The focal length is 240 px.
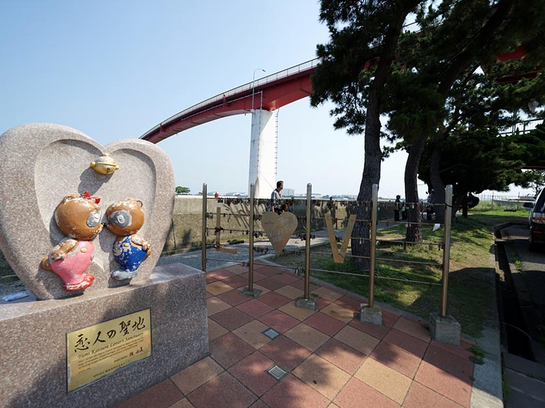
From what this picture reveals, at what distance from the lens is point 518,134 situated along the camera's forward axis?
13339 mm

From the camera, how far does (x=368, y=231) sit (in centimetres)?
579

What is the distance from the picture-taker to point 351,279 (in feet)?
16.2

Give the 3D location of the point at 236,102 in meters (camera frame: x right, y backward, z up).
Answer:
(-2.35, -15.55, 6.55)

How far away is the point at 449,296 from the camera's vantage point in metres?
4.51

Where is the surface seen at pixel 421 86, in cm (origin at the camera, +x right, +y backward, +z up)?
(310, -523, 246)

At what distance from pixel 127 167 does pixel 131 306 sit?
1238mm

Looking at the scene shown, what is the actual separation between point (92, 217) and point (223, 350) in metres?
1.83

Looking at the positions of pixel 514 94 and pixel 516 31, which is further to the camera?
pixel 514 94

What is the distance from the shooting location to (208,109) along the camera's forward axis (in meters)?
17.5

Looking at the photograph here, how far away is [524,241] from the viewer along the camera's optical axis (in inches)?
434

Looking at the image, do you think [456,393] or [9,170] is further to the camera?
[456,393]

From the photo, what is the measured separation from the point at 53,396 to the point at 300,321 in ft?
8.04

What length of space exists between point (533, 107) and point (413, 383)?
41.2 feet

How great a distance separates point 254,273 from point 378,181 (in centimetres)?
353

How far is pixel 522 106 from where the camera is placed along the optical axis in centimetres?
982

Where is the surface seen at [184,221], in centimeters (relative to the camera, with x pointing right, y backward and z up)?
(-246, -669, -49)

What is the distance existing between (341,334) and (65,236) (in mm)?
3012

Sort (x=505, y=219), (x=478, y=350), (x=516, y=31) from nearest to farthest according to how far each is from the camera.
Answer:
(x=478, y=350) < (x=516, y=31) < (x=505, y=219)

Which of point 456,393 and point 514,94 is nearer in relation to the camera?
point 456,393

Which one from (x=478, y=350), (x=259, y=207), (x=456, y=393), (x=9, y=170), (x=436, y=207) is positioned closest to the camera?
(x=9, y=170)

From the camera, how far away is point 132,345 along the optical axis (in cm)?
197

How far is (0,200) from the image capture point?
156 centimetres
